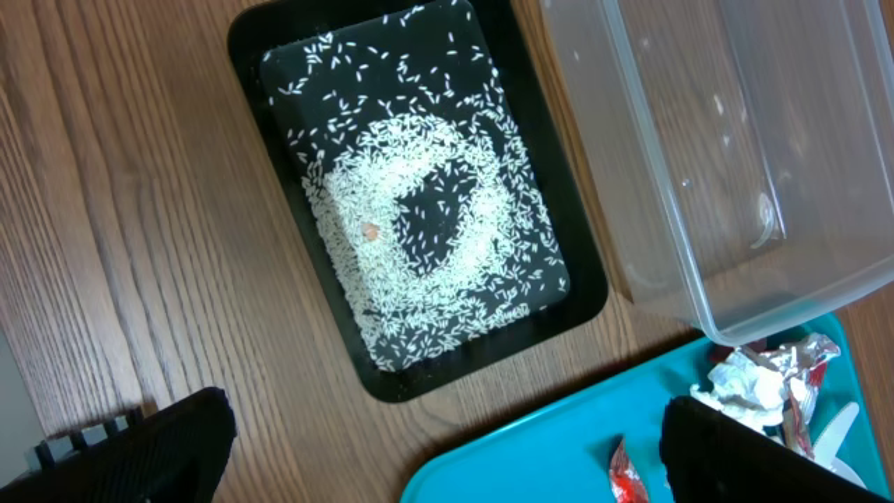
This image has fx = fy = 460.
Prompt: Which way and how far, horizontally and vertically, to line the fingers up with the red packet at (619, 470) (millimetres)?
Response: Shift it 138 millimeters right and 243 millimeters down.

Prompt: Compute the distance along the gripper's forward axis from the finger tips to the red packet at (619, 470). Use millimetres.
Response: That'd be 178 millimeters.

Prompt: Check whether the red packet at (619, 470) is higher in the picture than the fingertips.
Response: No.

